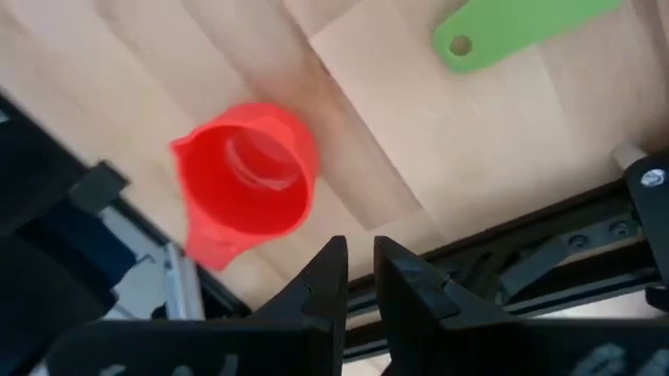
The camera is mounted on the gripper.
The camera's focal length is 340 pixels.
What forward advance puts the fingertips level with the red cup at <247, 155>? Measure in millimeters.
=> 115 mm
Relative to where the hand is now, is the red cup at <247, 155> left or right?
=> Left
If I want the jaws centered on the red cup at <247, 155> vertically in the wrist view, how far up or down do I go? Measure in millimeters.
=> 1 mm up
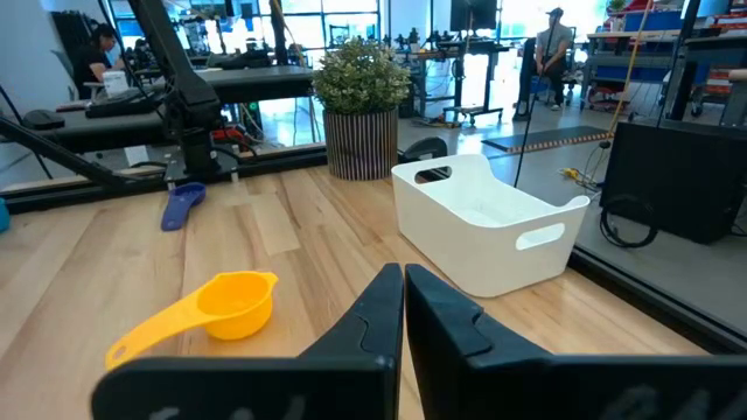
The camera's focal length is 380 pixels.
What forward advance puts the fingertips level with the basket at <491, 233>? Measure in millimeters.
=> 214 mm
Relative to where the hand is now, is the basket at <491, 233> left or right?
=> Right
